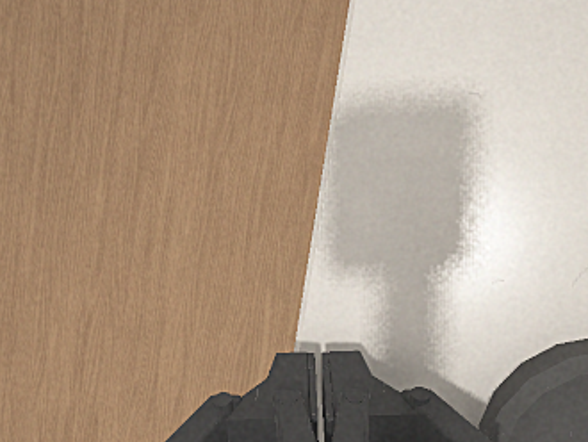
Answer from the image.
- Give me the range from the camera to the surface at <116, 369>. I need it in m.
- Depth: 1.223 m.
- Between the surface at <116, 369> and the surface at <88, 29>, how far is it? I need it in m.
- Best guess: 0.783 m.
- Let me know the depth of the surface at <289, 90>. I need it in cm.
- I'd say 111.7 cm.
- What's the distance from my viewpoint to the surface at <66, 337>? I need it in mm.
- Close to 1256 mm.
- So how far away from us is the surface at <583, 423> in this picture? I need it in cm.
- It's 12.9 cm away.
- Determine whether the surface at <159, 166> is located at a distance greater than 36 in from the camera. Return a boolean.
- true
